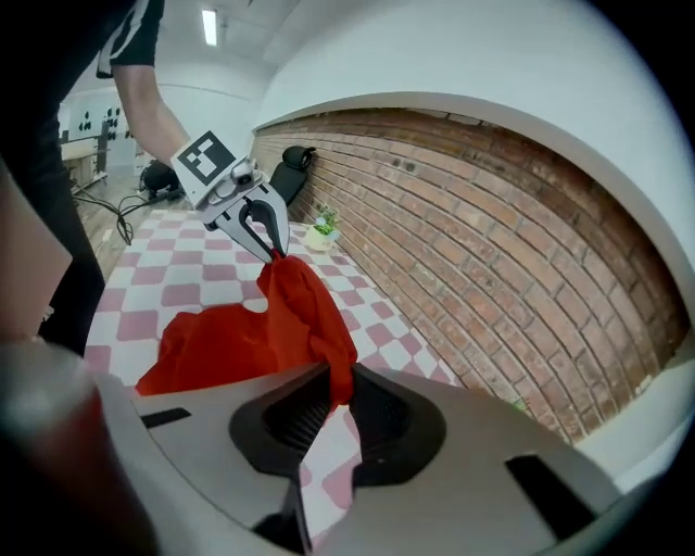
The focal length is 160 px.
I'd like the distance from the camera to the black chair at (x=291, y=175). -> about 92.6 centimetres
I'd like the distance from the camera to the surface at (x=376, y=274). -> about 64.9 centimetres
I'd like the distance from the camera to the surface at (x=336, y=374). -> about 10.4 centimetres
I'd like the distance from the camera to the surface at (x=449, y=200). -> about 42.1 centimetres
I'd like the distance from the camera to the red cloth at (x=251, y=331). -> about 27.8 centimetres
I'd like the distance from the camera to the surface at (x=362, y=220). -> about 68.3 centimetres
